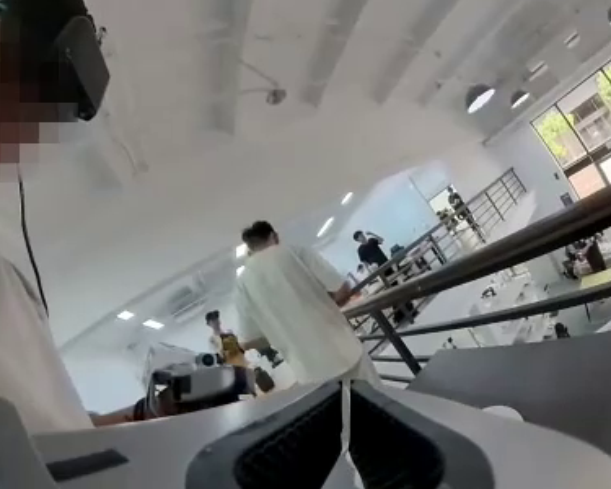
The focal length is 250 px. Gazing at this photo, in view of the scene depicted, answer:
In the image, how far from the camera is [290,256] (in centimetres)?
109.4

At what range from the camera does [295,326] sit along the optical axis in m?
1.081

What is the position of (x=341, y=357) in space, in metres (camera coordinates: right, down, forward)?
(0.155, 0.522, 1.052)

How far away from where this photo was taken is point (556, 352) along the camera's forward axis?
1.180ft

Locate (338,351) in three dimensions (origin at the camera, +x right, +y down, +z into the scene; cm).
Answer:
(14.0, 48.9, 105.6)

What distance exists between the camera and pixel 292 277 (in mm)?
1082

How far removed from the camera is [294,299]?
107.7 cm

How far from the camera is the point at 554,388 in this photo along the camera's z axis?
0.952 ft

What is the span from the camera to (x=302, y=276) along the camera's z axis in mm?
1088

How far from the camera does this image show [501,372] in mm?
453

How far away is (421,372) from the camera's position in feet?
2.364
